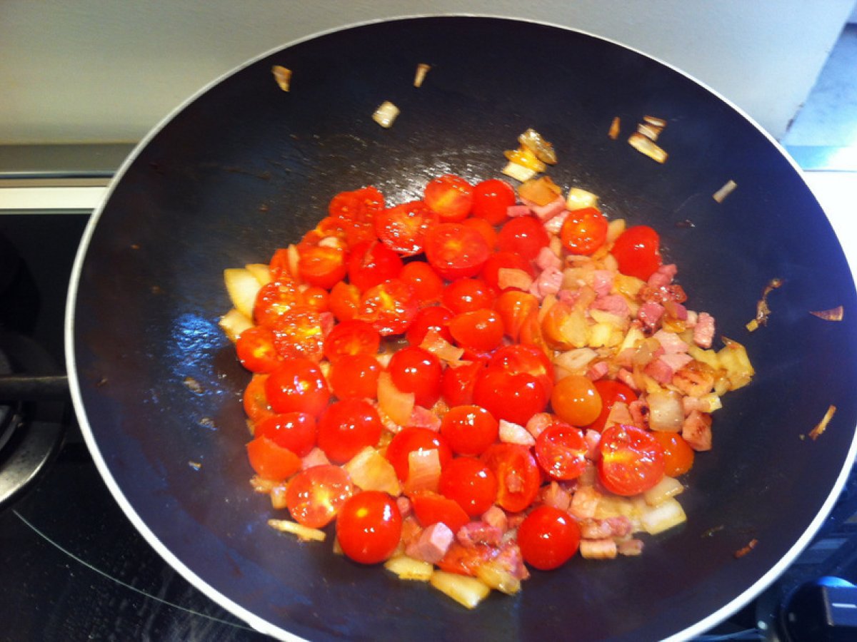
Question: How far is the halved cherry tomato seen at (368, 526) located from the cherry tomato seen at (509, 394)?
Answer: 7.4 cm.

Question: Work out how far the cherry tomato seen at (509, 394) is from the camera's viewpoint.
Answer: 33.2 cm.

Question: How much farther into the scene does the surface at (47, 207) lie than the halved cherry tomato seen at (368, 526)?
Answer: 8.8 cm.

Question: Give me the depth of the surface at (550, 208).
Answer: 38.5 cm.

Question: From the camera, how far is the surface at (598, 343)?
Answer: 36.0 cm.

